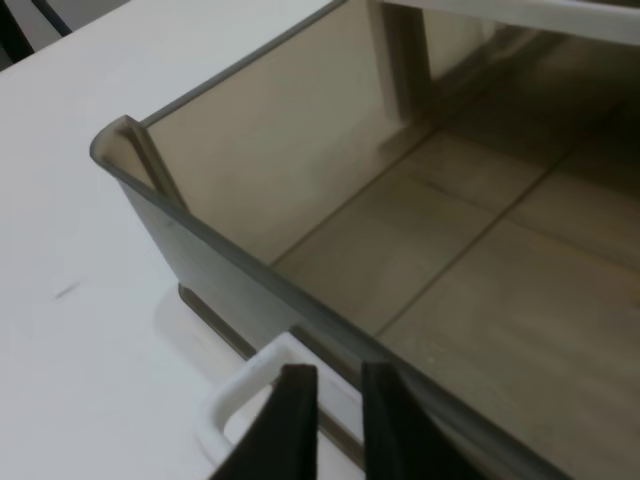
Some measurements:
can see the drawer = yes
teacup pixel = teacup not found
